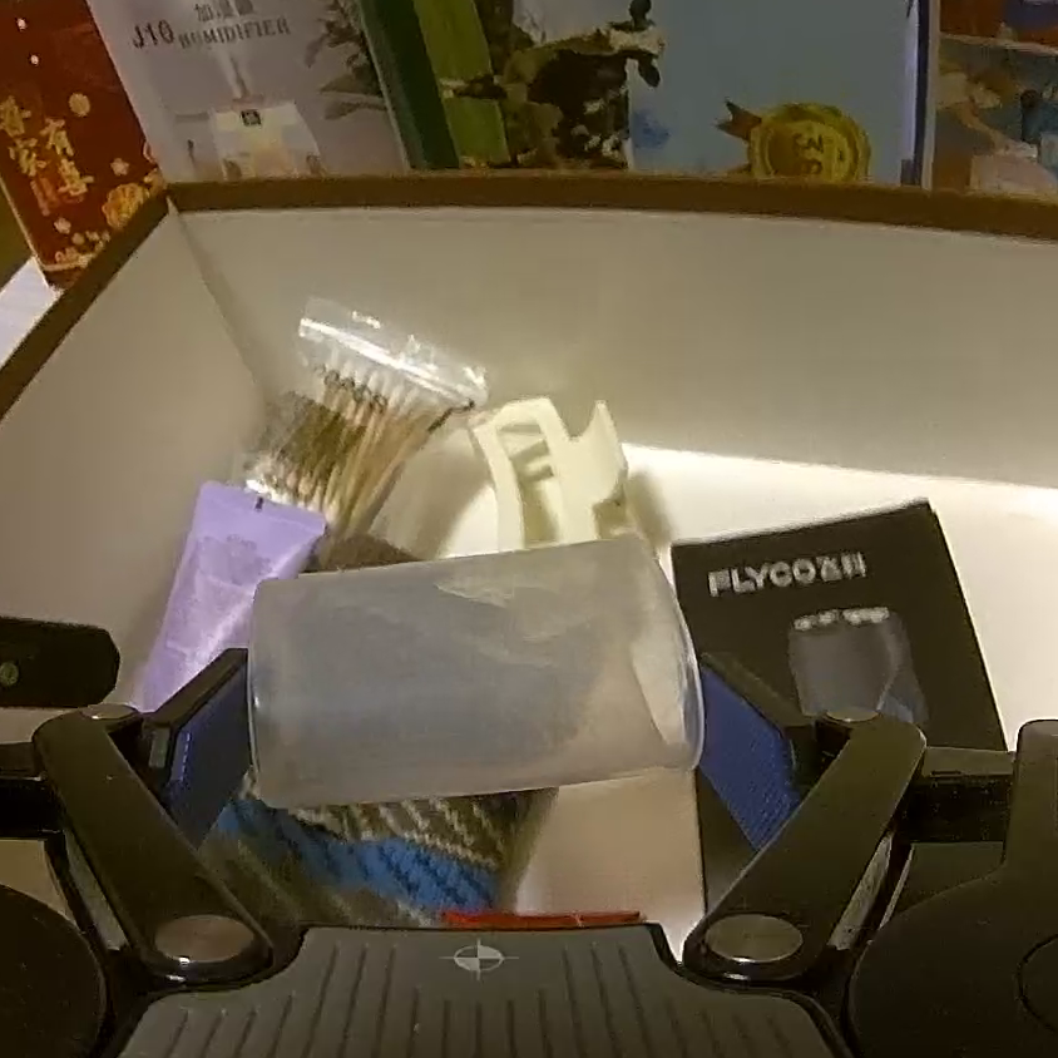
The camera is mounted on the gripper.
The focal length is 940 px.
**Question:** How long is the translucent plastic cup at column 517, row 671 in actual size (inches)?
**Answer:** 2.5 inches.

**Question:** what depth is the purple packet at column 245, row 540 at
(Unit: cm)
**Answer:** 27.7 centimeters.

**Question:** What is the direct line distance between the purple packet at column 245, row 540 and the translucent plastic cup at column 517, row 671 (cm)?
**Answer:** 16.7 centimeters.

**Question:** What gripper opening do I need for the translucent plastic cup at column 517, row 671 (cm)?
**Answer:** 3.5 centimeters.

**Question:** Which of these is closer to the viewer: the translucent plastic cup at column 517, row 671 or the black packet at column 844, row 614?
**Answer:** The translucent plastic cup.

